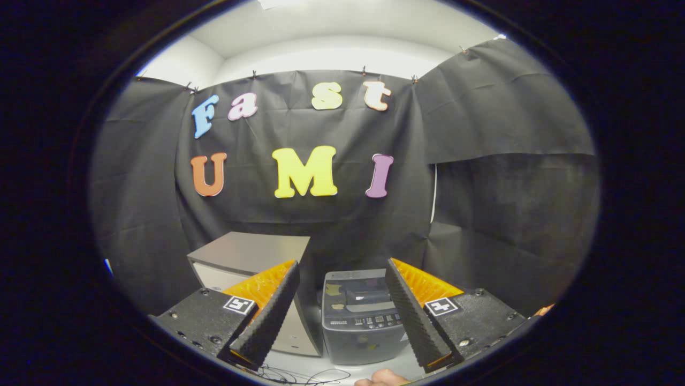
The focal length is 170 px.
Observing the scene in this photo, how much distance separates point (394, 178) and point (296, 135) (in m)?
0.51

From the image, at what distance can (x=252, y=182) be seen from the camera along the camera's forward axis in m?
0.70

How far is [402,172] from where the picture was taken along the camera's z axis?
31.22 inches

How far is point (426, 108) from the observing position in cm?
72.3

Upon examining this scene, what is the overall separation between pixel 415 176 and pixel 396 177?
10.2cm

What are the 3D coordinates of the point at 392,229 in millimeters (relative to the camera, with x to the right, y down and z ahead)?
(217, 187, 809)

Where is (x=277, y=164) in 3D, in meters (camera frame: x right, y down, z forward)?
(-0.311, -0.157, 0.712)

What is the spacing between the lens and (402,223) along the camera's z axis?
2.657 feet

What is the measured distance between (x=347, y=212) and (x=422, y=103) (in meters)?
0.78

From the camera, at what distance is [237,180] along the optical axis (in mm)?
686

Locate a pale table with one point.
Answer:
(353,370)

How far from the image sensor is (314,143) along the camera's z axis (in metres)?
0.72

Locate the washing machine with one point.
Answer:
(361, 316)

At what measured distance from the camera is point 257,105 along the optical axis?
0.65 meters

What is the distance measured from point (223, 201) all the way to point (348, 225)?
0.63 metres

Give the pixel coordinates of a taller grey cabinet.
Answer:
(249, 254)

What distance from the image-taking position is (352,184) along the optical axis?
0.77 m
